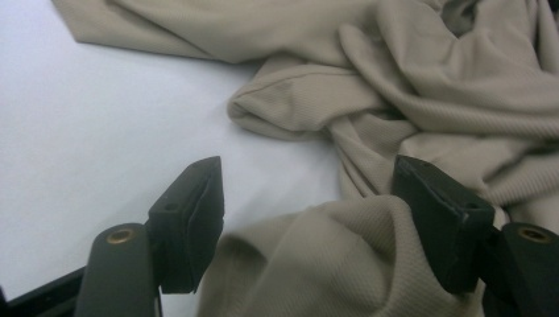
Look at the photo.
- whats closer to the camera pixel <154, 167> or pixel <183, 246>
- pixel <183, 246>
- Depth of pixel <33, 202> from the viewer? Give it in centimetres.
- 12.2 cm
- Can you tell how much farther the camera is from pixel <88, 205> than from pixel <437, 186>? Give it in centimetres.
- 4.8 cm
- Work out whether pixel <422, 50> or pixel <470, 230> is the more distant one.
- pixel <422, 50>
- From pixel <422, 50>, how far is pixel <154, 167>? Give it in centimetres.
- 14.1 cm
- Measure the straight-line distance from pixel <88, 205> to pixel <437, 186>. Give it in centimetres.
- 13.5 cm
